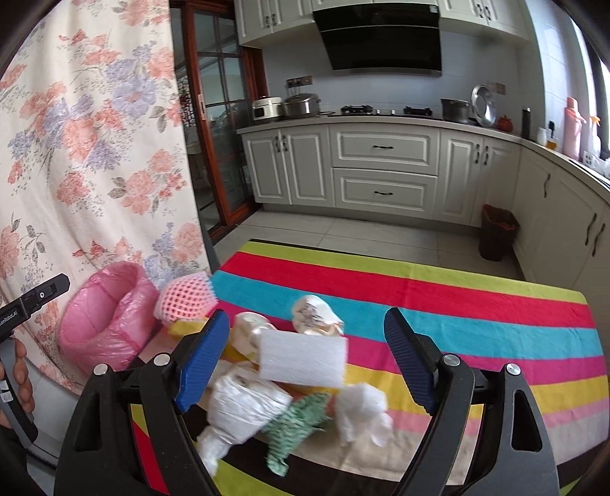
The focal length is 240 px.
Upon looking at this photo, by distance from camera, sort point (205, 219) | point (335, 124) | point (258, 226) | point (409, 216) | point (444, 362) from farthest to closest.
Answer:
point (205, 219) → point (258, 226) → point (409, 216) → point (335, 124) → point (444, 362)

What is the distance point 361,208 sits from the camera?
5.540 ft

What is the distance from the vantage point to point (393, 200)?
1.543 metres

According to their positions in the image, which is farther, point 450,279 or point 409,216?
point 409,216

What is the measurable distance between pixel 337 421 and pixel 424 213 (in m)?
1.583

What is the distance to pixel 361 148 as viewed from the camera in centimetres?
142.9

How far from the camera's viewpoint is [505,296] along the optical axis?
290mm

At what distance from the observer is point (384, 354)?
266 millimetres

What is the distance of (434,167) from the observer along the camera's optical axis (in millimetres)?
1276

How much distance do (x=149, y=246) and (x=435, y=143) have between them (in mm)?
1536

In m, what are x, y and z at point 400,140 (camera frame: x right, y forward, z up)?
(0.594, 1.286, 0.706)

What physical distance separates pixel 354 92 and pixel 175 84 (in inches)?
64.93

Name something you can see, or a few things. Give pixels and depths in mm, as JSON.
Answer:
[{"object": "small dark bin", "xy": [497, 236], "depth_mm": 1080}, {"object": "white plastic bag", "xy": [243, 407], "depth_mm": 177}, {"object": "green cloth", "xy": [297, 423], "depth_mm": 179}, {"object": "foam block", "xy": [301, 360], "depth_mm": 206}]

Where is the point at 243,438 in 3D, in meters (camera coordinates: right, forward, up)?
(-0.061, 0.169, -0.181)

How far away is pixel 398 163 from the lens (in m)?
1.375

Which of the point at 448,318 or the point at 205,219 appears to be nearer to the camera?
the point at 448,318

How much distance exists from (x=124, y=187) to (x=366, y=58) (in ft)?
6.061

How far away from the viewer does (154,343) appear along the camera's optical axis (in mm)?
314
